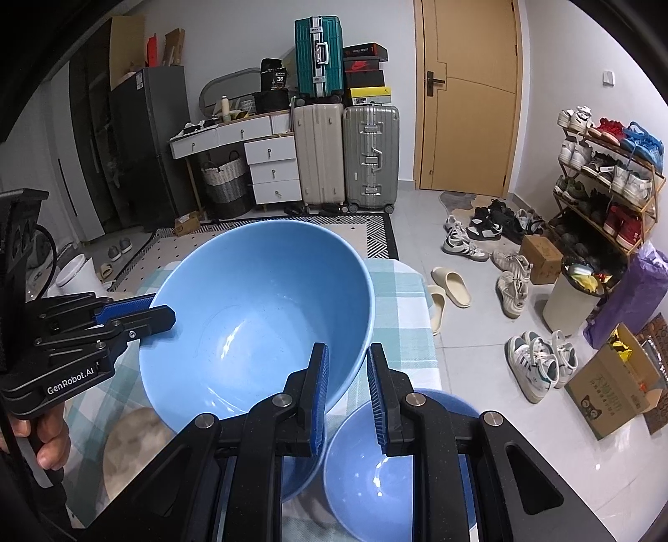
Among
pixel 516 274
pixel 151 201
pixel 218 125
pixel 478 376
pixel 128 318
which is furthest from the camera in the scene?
pixel 151 201

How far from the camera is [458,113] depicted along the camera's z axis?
171.6 centimetres

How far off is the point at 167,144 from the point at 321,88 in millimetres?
1395

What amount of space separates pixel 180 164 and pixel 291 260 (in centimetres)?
237.4

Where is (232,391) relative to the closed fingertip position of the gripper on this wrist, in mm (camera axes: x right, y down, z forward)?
(-92, 46, 49)

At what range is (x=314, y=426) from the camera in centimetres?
7.1

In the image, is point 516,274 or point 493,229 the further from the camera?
point 493,229

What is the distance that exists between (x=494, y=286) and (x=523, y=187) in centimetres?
153.6

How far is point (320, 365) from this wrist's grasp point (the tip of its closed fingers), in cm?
2.8

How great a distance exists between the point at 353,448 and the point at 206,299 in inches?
8.47

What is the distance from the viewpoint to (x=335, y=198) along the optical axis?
1.84 m

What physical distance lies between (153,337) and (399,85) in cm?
235.7

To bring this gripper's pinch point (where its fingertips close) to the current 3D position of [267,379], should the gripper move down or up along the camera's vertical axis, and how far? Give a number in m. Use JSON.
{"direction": "down", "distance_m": 0.037}

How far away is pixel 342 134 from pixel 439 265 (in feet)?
3.58

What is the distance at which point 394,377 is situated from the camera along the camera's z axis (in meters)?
0.09

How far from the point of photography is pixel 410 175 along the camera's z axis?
2.20 meters

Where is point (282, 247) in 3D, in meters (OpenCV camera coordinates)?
(-0.056, -0.036, 0.219)

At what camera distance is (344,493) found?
0.667 ft

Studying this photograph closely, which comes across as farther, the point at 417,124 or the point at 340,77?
the point at 417,124

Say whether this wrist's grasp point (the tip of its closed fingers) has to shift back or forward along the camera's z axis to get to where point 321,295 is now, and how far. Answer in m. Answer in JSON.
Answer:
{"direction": "forward", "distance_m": 0.086}

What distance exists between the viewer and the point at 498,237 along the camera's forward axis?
1.53 meters

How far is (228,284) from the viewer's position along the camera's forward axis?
22.0 centimetres

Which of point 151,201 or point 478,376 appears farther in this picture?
point 151,201

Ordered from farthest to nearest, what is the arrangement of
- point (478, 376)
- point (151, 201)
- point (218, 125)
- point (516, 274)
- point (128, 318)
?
point (151, 201)
point (218, 125)
point (516, 274)
point (478, 376)
point (128, 318)

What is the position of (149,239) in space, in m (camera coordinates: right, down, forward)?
(-1.876, -0.469, 1.879)

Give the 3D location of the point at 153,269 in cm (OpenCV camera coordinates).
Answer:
(-142.7, -13.8, 150.2)

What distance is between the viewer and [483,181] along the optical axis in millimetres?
2130
